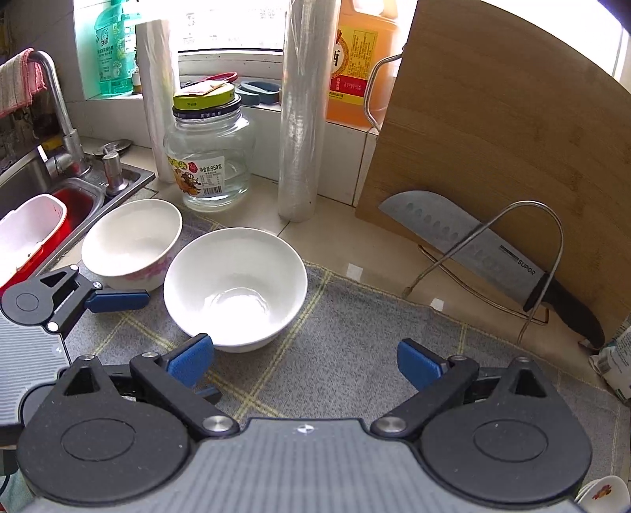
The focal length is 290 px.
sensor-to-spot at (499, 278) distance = 23.7 cm
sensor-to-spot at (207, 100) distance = 26.3 cm
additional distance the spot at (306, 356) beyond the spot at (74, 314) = 9.7 cm
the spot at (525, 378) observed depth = 6.6 cm
